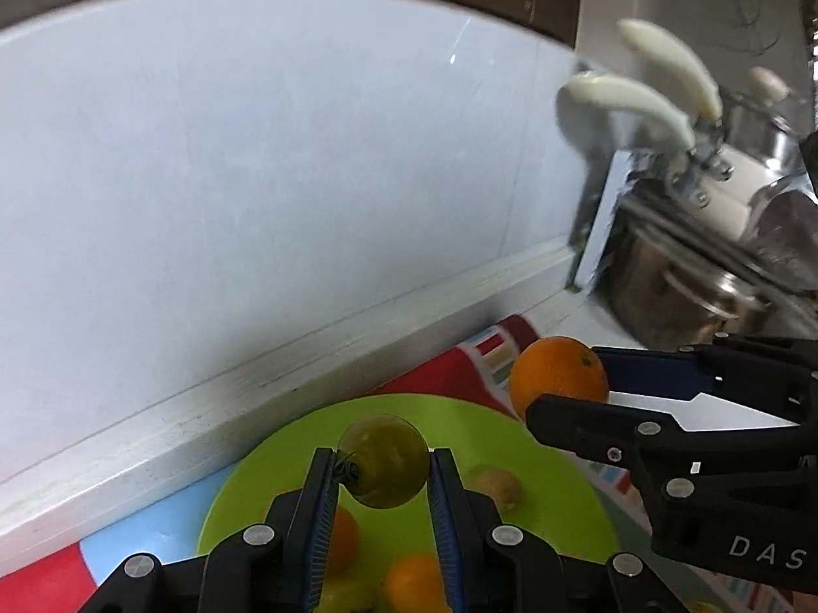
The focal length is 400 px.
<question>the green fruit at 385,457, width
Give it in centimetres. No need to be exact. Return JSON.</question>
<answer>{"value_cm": 3}</answer>
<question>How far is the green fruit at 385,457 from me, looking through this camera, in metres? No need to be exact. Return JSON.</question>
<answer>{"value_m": 0.11}</answer>
